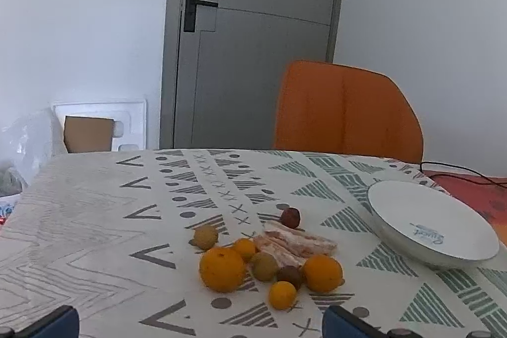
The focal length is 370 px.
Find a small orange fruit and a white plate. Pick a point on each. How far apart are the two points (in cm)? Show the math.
Small orange fruit: at (221, 267), depth ≈ 32.4 cm
White plate: at (420, 219), depth ≈ 47.5 cm
Offset in the image plane ≈ 30.4 cm
Depth offset = 47.5 - 32.4 = 15.1 cm
Straight-line distance = √(offset in the image plane² + depth offset²) = √(30.4² + 15.1²) = 33.9 cm
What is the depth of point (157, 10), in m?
1.508
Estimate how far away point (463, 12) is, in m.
0.869
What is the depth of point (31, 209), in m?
0.431
